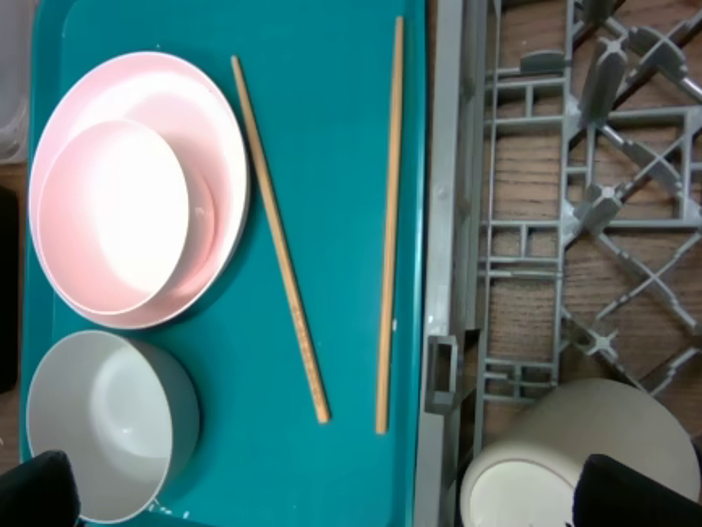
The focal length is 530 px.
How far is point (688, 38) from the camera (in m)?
0.248
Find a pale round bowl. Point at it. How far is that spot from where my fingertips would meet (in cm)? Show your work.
Where the fingertips would meet: at (321, 482), depth ~ 9.5 cm
Pale round bowl: at (112, 402), depth ~ 37.8 cm
Forward = object depth - fingertip depth = 37.8 - 9.5 = 28.3 cm
Right of the fingertips ~ -15.1 cm
Down from the fingertips ~ 4.7 cm
Total distance = sqrt(forward**2 + right**2 + down**2) = sqrt(28.3**2 + (-15.1)**2 + 4.7**2) = 32.4 cm
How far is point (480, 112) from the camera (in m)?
0.234
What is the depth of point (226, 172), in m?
0.333
